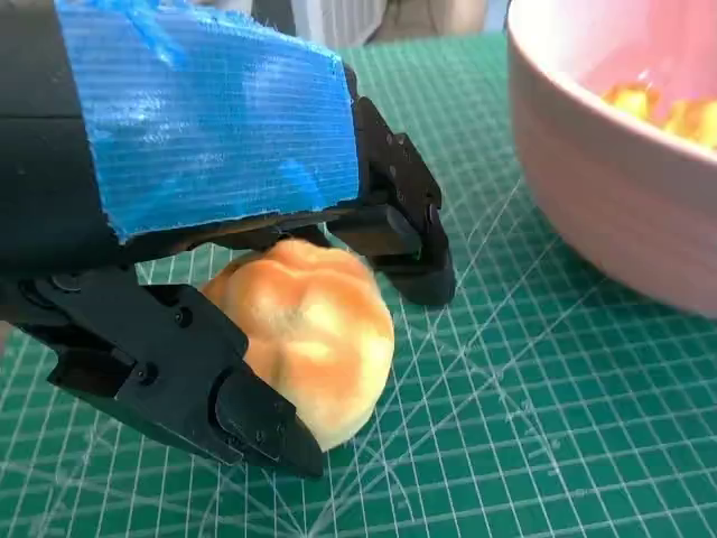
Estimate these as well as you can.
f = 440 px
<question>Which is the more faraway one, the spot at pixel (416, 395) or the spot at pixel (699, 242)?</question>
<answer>The spot at pixel (416, 395)</answer>
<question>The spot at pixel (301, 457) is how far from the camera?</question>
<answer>0.103 m</answer>
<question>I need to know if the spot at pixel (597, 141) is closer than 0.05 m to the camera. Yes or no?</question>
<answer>No</answer>
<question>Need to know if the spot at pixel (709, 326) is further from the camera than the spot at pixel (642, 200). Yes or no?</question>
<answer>Yes</answer>
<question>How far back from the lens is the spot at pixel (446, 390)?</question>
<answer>0.167 m</answer>
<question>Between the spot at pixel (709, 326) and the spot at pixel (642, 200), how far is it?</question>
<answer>0.103 m</answer>
